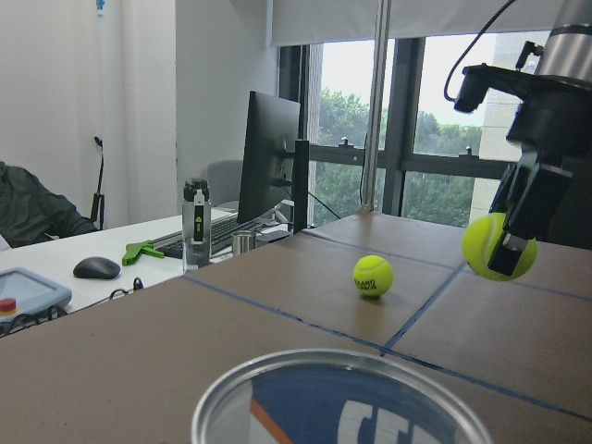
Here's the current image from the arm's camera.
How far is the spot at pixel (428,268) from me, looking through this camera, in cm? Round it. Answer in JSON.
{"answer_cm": 90}
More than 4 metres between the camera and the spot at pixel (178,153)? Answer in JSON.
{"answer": false}
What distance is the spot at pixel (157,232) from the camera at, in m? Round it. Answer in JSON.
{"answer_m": 1.41}
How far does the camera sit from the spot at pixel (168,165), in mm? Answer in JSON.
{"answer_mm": 2378}
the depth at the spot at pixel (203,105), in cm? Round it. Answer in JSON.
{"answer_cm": 244}
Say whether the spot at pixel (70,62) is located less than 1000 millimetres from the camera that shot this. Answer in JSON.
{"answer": false}
